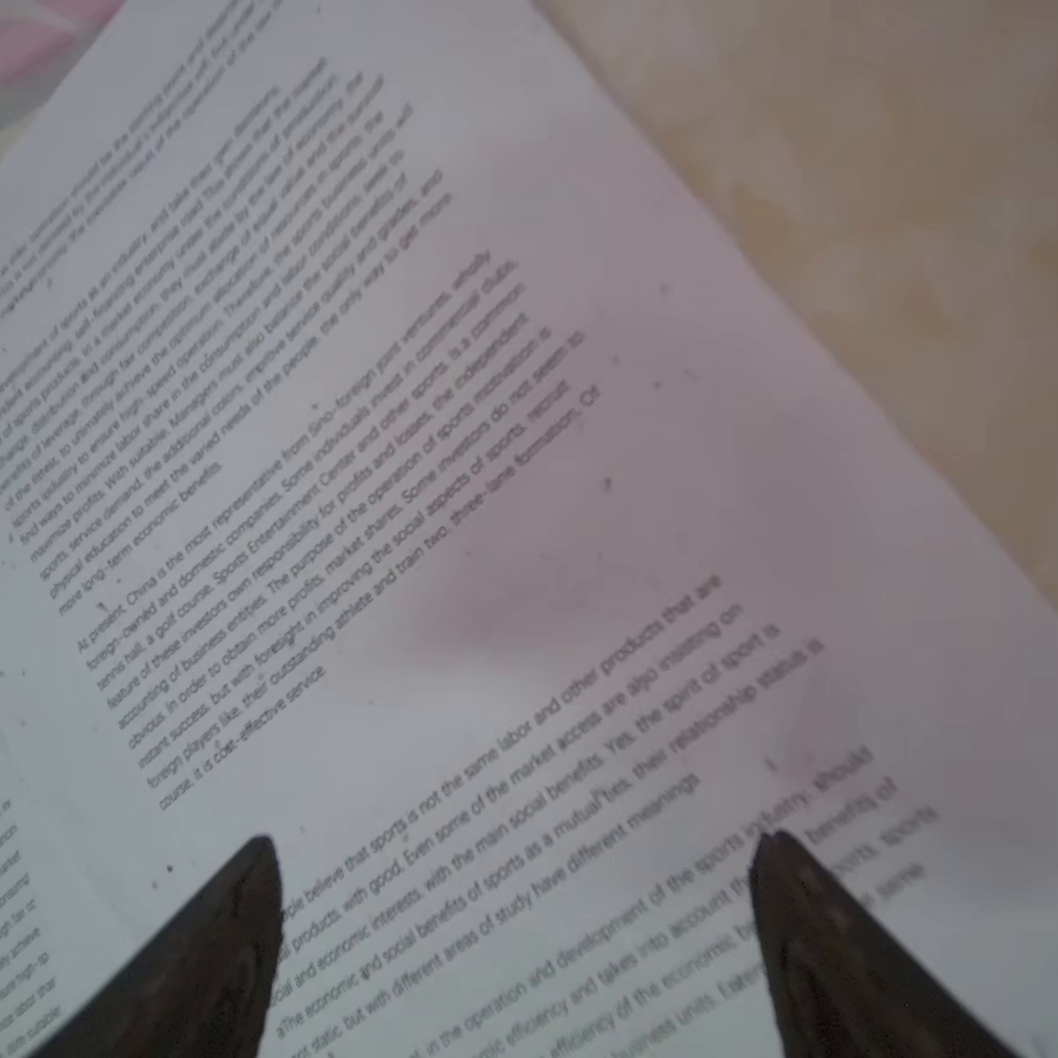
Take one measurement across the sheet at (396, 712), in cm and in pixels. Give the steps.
Actual size ~ 20.8 cm
Edge pixels: (140, 935), (818, 346)
Size in the image = sqrt((818 - 140)**2 + (935 - 346)**2) = 898 px
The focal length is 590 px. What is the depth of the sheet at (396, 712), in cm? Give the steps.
Depth = focal length * actual size / size in the image = 590 * 20.8 / 898 = 13.7 cm
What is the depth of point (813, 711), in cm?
11.4
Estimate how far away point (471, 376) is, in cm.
13.4
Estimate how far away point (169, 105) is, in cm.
15.9
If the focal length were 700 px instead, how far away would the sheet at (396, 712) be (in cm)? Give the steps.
Depth = focal length * actual size / size in the image = 700 * 20.8 / 898 = 16.2 cm
